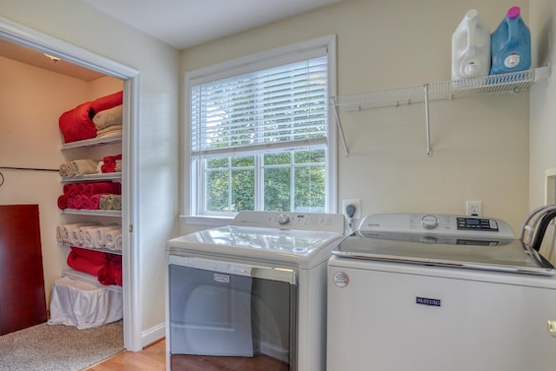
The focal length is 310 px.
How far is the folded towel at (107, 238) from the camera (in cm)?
268.9
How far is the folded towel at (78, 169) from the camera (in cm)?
295.9
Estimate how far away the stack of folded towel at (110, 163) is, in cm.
271.7
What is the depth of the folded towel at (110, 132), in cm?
271.7
